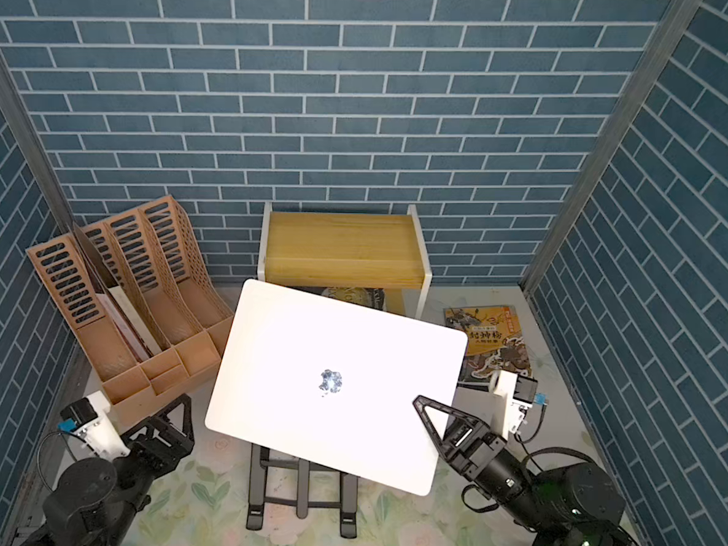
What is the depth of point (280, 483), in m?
0.89
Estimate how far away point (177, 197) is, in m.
1.03
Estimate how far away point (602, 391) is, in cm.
98.4
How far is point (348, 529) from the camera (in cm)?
83.4
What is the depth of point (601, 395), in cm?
98.8
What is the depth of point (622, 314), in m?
0.92
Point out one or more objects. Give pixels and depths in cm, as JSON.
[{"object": "silver laptop", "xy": [333, 384], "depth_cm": 58.9}, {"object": "black book on shelf", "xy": [362, 295], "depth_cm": 97.1}, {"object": "colourful tiger cover book", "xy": [495, 343], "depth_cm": 108.3}, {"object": "white wooden two-tier shelf", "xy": [382, 259], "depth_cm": 82.4}, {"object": "books in file organizer", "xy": [141, 346], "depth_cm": 93.8}, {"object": "pink desk file organizer", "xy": [145, 307], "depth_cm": 102.3}]
